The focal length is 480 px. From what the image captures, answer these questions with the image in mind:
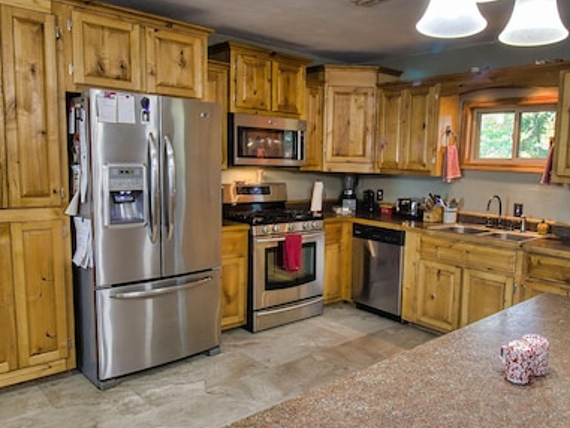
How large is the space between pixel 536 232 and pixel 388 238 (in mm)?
1264

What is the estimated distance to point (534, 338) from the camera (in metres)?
1.32

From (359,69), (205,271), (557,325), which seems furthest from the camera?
(359,69)

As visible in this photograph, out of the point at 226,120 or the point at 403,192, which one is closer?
the point at 226,120

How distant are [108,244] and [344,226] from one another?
2.29 m

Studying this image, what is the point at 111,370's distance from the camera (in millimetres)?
3196

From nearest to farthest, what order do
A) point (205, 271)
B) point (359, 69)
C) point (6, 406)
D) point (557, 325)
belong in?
1. point (557, 325)
2. point (6, 406)
3. point (205, 271)
4. point (359, 69)

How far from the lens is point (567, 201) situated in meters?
3.58

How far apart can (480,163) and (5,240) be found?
3.69 metres

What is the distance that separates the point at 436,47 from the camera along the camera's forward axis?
4366 mm

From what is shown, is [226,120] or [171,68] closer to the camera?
[171,68]

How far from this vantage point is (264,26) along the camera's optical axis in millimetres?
4000

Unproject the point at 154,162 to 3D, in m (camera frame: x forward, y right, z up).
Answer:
(3.20, -0.81, 0.33)

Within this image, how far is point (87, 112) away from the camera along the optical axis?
9.85 ft

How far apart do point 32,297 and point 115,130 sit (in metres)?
1.15

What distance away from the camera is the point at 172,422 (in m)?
2.77

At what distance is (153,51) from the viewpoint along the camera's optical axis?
341cm

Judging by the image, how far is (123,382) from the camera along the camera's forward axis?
327 centimetres

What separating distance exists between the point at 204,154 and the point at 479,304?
2.36 m

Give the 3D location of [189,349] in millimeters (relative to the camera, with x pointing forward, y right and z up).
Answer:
(3538, -666, -968)

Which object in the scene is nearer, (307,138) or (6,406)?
(6,406)

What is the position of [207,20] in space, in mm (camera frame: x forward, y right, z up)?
(3910, -597, 1533)

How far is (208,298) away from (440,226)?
6.69 ft
